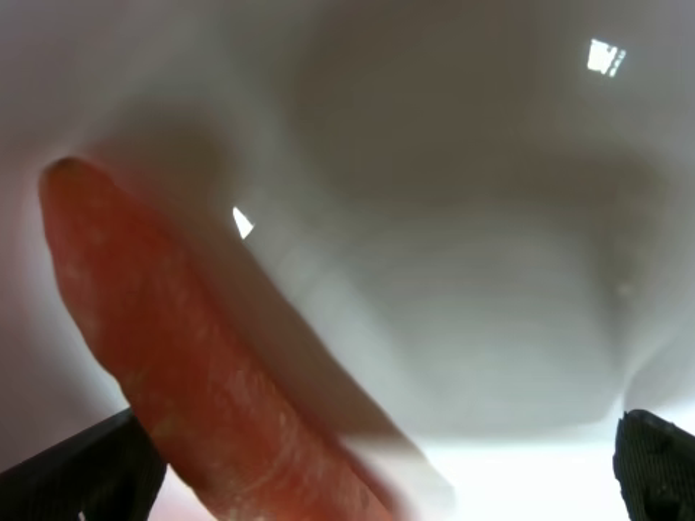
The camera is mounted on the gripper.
Query: The surface at (x=359, y=436) vs the surface at (x=278, y=42), which is nearer the lens?
Result: the surface at (x=278, y=42)
Query: The plate at (x=510, y=217) vs the surface at (x=47, y=387), which is nearer the lens?
Result: the plate at (x=510, y=217)
Query: The surface at (x=542, y=421) vs the carrot at (x=190, y=378), which is nearer the lens?
Result: the carrot at (x=190, y=378)
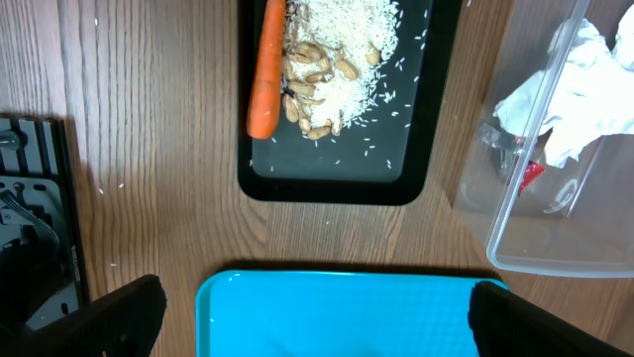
Query: The surface at (x=284, y=258) vs the surface at (x=316, y=129), which is nearer the lens?
Result: the surface at (x=316, y=129)
Query: The surface at (x=20, y=198) vs the surface at (x=417, y=339), which is nearer the lens?
Result: the surface at (x=20, y=198)
Query: The surface at (x=105, y=312) vs the surface at (x=280, y=216), which is nearer the lens?
Result: the surface at (x=105, y=312)
